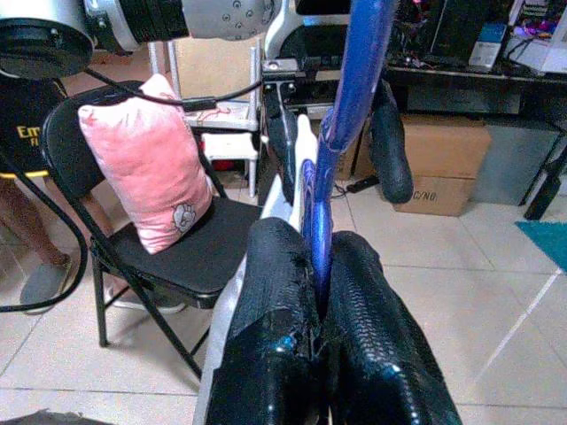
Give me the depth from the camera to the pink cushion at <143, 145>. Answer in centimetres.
81.9 centimetres
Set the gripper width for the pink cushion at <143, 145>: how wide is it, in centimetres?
22.9 centimetres
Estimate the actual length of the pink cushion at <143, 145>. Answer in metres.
0.338 metres
